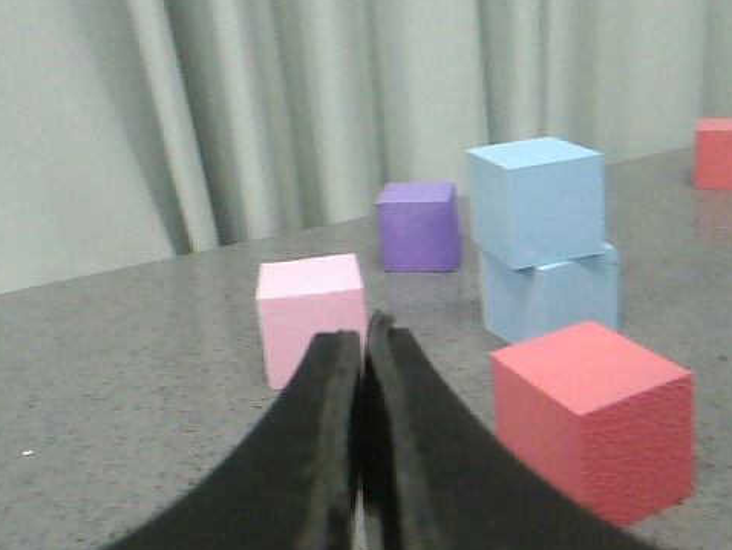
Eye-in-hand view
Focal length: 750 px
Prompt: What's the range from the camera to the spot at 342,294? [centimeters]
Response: 43.8 cm

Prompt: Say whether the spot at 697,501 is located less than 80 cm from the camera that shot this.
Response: Yes

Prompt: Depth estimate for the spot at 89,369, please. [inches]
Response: 20.1 in

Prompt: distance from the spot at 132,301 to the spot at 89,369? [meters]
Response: 0.112 m

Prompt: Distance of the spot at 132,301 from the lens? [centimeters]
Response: 61.3 cm

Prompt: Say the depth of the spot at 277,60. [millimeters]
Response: 725 mm

